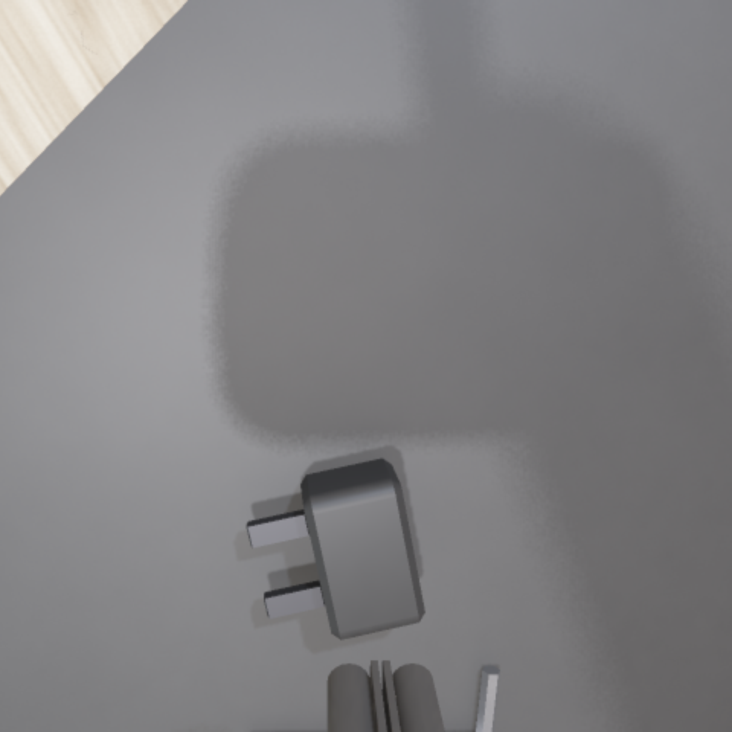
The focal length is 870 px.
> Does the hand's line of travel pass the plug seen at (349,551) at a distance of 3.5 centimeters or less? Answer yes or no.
Yes
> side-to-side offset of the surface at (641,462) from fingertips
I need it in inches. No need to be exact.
My estimate is 3 inches to the right.
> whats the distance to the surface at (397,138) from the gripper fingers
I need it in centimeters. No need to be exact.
About 14 centimeters straight-line.
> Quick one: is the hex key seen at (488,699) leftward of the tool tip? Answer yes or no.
No
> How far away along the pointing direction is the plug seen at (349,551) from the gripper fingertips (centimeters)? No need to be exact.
Approx. 9 centimeters.
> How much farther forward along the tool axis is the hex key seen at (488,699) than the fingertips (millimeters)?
The hex key seen at (488,699): 112 millimeters.
